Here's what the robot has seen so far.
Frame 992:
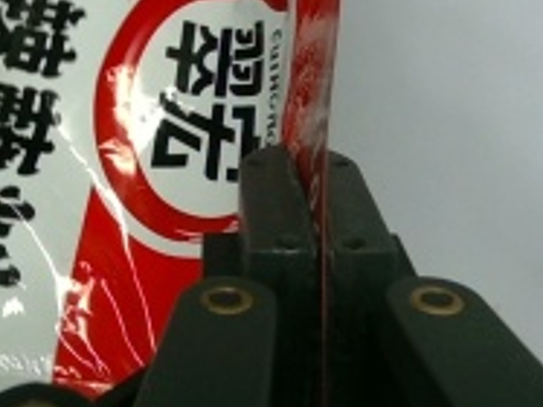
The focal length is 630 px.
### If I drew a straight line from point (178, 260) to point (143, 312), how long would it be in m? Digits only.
0.013

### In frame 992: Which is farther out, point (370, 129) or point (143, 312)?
point (370, 129)

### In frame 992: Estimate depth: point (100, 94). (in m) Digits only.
0.152

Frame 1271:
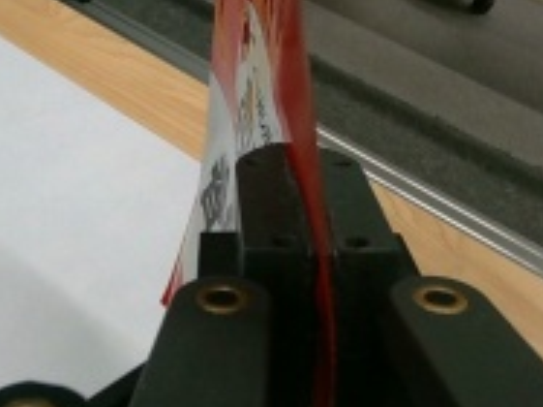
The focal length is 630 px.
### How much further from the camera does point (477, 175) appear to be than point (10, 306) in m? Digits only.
1.024

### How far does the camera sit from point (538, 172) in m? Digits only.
1.410

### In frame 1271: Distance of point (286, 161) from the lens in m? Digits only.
0.105

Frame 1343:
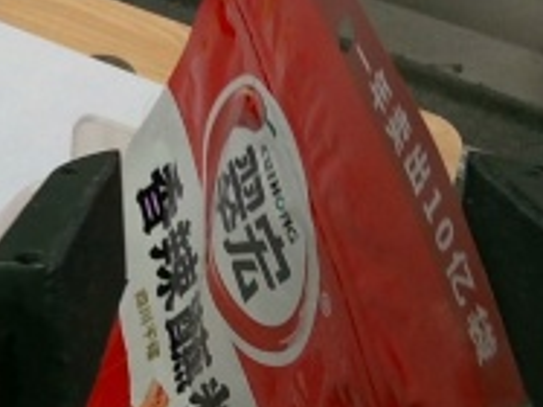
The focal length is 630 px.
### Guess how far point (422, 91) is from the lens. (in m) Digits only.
1.390

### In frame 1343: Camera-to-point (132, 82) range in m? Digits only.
0.402

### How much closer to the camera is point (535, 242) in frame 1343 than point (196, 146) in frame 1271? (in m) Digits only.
0.402

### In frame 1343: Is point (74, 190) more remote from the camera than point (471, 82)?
No

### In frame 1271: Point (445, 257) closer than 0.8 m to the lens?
Yes

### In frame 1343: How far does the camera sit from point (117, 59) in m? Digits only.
0.443

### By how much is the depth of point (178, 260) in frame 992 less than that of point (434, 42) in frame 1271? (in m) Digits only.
1.516

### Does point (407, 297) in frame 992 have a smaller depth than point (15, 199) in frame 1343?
Yes

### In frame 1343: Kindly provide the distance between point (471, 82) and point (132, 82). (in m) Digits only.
1.180

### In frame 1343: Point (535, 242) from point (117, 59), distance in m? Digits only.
0.406

